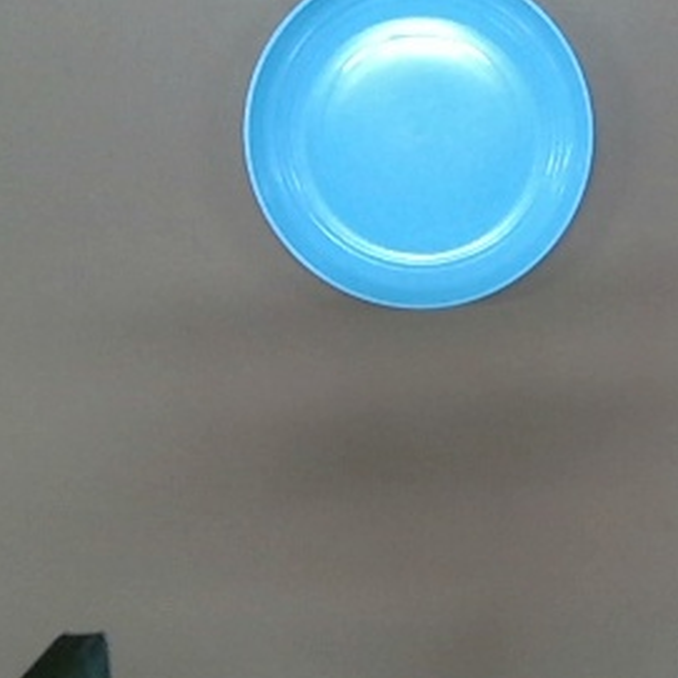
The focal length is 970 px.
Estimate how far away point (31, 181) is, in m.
0.57
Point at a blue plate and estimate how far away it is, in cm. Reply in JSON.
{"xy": [416, 98], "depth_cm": 56.2}
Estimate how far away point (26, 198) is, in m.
0.58
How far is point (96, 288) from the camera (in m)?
0.59
